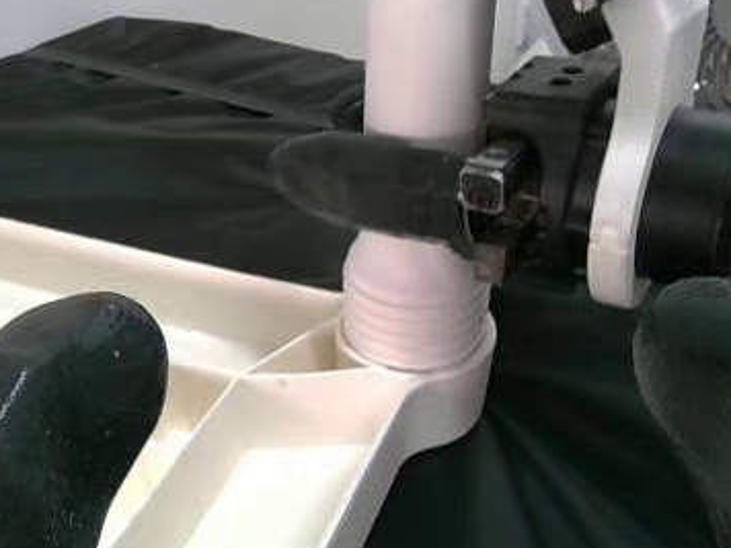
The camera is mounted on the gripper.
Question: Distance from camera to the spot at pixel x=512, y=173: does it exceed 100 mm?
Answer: Yes.

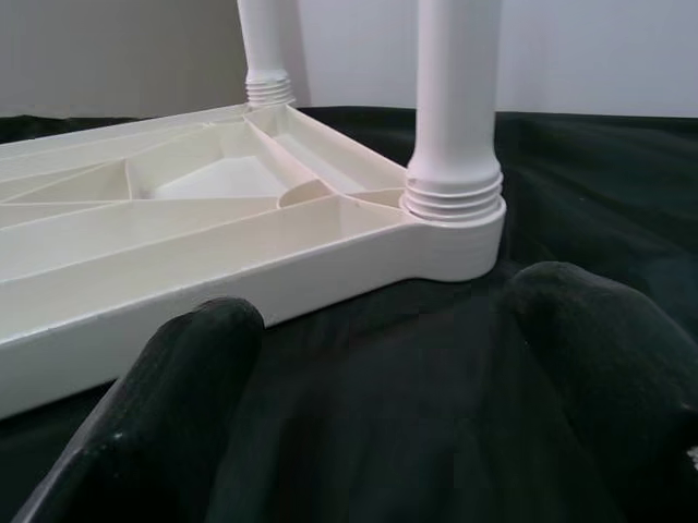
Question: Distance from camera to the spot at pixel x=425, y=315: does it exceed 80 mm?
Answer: Yes.

